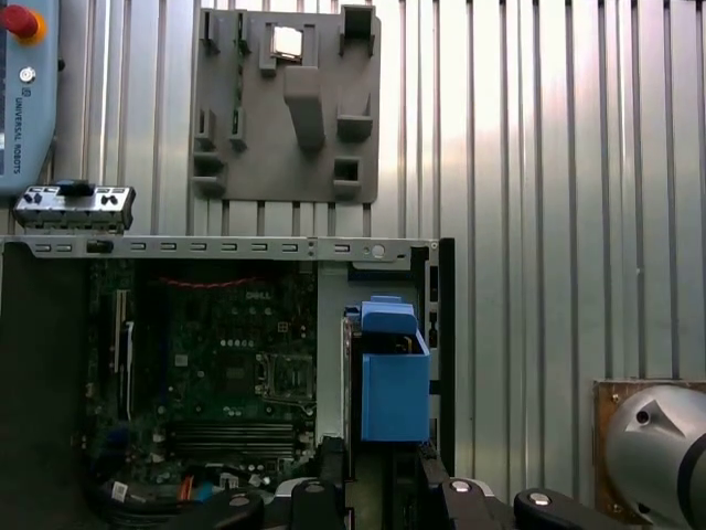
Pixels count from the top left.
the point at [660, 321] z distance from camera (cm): 49.8
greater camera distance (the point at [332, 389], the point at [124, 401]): point at [124, 401]
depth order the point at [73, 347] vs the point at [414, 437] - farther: point at [73, 347]
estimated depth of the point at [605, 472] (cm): 48.1
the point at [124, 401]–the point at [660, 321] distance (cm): 57.4
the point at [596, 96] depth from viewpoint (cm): 50.8
